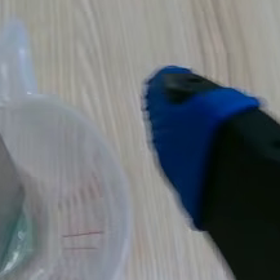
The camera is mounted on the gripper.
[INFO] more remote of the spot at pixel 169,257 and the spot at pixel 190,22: The spot at pixel 190,22
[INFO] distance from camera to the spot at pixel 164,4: 33 cm
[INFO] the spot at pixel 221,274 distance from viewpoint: 30 cm
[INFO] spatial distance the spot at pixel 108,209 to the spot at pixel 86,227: 3 cm
